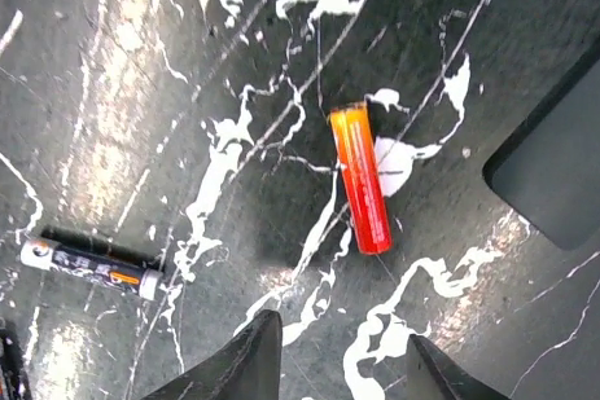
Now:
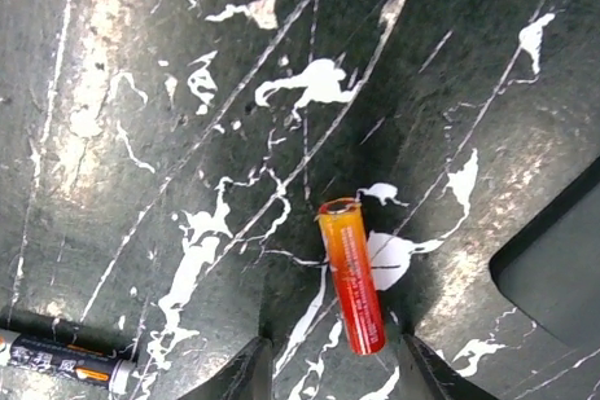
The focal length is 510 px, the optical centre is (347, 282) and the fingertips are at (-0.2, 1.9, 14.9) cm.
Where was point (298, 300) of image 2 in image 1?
[312, 207]
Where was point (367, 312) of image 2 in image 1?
[374, 210]
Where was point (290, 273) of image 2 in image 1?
[305, 180]
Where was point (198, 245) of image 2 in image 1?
[224, 152]
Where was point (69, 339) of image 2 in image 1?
[104, 250]
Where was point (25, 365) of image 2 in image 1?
[65, 268]
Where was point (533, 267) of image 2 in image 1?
[523, 165]
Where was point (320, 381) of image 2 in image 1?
[332, 292]
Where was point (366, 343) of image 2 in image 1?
[373, 240]
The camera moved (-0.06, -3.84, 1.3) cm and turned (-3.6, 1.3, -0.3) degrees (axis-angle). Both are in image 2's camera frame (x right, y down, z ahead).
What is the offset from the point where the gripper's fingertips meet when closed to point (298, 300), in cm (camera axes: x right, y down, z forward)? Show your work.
Match in image 1: (312, 207)
Lens distortion: small
Without the rotation = (312, 207) rotated by (3.6, -1.3, 0.3) degrees = (300, 174)
Parallax in y = 174 − 300 = -126 px
Pixels from centre = 174 − 282 = -108 px
Depth = (focal length × move down − pixels from centre × move ahead) / parallax = (510 × (-3.84) − (-108) × 1.3) / (-126) = (-1958.4 − (-140.4)) / (-126) = -1818 / (-126) = 14.4 cm
Right of the camera = (x − centre x) × depth / focal length = (298 − 347) × 14.4 / 510 = -1.4 cm
Down from the camera = (y − centre y) × depth / focal length = (300 − 282) × 14.4 / 510 = 0.5 cm
Offset = (right, down, depth) − fingertips = (-1.4, 0.5, 14.4) − (-0.2, 1.9, 14.9) = (-1.2, -1.4, -0.5) cm
Between the fingers? maybe
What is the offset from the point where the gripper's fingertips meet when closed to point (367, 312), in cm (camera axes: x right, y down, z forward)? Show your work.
Match in image 1: (374, 210)
Lens distortion: small
Without the rotation = (374, 210) rotated by (3.6, -1.3, 0.3) degrees = (363, 177)
Parallax in y = 177 − 312 = -135 px
Pixels from centre = 177 − 282 = -105 px
Depth = (focal length × move down − pixels from centre × move ahead) / parallax = (510 × (-3.84) − (-105) × 1.3) / (-135) = (-1958.4 − (-136.5)) / (-135) = -1821.9 / (-135) = 13.5 cm
Right of the camera = (x − centre x) × depth / focal length = (367 − 347) × 13.5 / 510 = 0.5 cm
Down from the camera = (y − centre y) × depth / focal length = (312 − 282) × 13.5 / 510 = 0.8 cm
Offset = (right, down, depth) − fingertips = (0.5, 0.8, 13.5) − (-0.2, 1.9, 14.9) = (0.7, -1.1, -1.4) cm
Between the fingers? no
